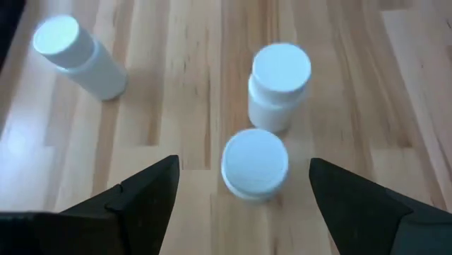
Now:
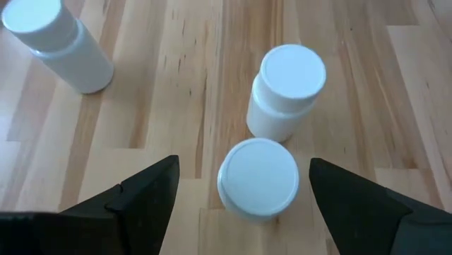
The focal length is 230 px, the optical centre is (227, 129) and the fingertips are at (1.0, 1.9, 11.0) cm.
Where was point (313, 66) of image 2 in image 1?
[298, 62]
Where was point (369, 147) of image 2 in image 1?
[364, 131]
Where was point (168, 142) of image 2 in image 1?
[178, 138]
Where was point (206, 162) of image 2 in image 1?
[214, 154]
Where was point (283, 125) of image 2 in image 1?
[276, 116]
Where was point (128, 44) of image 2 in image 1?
[138, 51]
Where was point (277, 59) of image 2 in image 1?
[266, 58]
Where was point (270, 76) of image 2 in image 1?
[261, 73]
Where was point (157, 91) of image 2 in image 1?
[167, 92]
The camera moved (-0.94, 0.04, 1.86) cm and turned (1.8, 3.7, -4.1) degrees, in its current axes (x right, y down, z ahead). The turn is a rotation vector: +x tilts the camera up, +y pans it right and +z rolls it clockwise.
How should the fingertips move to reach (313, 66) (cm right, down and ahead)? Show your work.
In image 1: (298, 62)
Lens distortion: small
With the camera's turn undone = (298, 62) rotated by (-1.8, -3.7, 4.1) degrees = (286, 75)
Shift in x = 286 − 313 = -27 px
Pixels from centre = 286 − 227 = 59 px
Depth = (focal length × move right − pixels from centre × move ahead) / shift = (230 × (-0.94) − 59 × 1.86) / (-27) = (-216.2 − 109.74) / (-27) = -325.94 / (-27) = 12.1 cm
Right of the camera = (x − centre x) × depth / focal length = (313 − 227) × 12.1 / 230 = 4.5 cm
Down from the camera = (y − centre y) × depth / focal length = (66 − 129) × 12.1 / 230 = -3.3 cm
From the fingertips = (right, down, depth) − fingertips = (4.5, -3.3, 12.1) − (1.0, 1.9, 11.0) = (3.5, -5.2, 1.1) cm
Would closing now pinch that exact spot? no
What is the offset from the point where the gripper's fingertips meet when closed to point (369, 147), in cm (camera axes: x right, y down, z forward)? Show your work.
In image 1: (364, 131)
Lens distortion: small
With the camera's turn undone = (364, 131) rotated by (-1.8, -3.7, 4.1) degrees = (344, 147)
Shift in x = 344 − 369 = -25 px
Pixels from centre = 344 − 227 = 117 px
Depth = (focal length × move right − pixels from centre × move ahead) / shift = (230 × (-0.94) − 117 × 1.86) / (-25) = (-216.2 − 217.62) / (-25) = -433.82 / (-25) = 17.4 cm
Right of the camera = (x − centre x) × depth / focal length = (369 − 227) × 17.4 / 230 = 10.7 cm
Down from the camera = (y − centre y) × depth / focal length = (147 − 129) × 17.4 / 230 = 1.4 cm
From the fingertips = (right, down, depth) − fingertips = (10.7, 1.4, 17.4) − (1.0, 1.9, 11.0) = (9.7, -0.5, 6.4) cm
Would closing now pinch that exact spot? no
